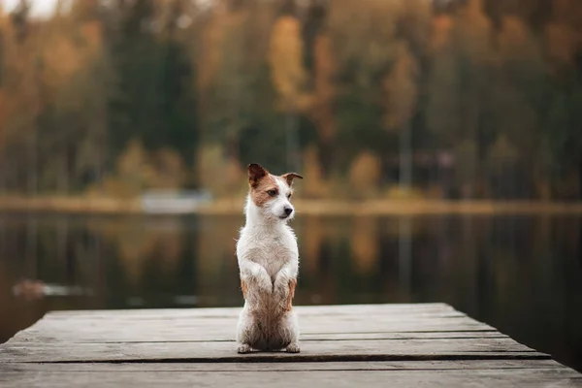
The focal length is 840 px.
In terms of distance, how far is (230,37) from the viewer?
4856 centimetres

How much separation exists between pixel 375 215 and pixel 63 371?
38.9 meters

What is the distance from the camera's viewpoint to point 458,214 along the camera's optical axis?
45.5m

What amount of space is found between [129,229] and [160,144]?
1760 cm

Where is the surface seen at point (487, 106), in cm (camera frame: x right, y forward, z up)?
(1134, 4859, 507)

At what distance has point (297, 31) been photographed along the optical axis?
161ft

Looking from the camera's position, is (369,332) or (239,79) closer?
(369,332)

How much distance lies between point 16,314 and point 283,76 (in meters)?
35.2

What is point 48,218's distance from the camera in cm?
4072

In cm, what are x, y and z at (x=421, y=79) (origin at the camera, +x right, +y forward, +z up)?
(758, 4894, 668)

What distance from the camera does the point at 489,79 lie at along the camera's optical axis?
1925 inches

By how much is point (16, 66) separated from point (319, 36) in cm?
1880

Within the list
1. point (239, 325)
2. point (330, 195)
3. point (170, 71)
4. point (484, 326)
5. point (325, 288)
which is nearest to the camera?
point (239, 325)

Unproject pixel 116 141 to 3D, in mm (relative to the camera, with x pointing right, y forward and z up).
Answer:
(-10177, 49219, 3090)

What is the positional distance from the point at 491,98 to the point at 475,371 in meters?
45.6

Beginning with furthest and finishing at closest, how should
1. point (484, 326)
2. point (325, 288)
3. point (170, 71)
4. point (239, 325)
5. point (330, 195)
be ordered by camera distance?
point (170, 71) > point (330, 195) > point (325, 288) > point (484, 326) > point (239, 325)

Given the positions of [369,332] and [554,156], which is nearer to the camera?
[369,332]

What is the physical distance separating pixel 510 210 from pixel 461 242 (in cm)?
2155

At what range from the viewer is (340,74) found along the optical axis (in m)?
47.7

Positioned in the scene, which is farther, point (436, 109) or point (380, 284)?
point (436, 109)

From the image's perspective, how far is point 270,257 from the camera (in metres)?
5.13

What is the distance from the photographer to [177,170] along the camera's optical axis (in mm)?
48969

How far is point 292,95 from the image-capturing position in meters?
48.0
